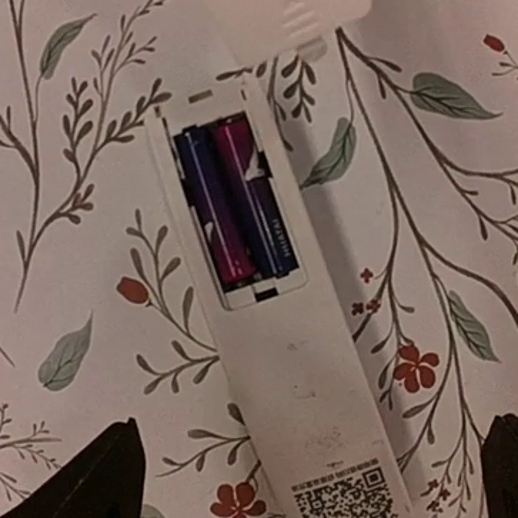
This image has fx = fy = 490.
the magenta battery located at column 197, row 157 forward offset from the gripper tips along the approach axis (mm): 61
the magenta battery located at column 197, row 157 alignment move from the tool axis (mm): left 30, up 42
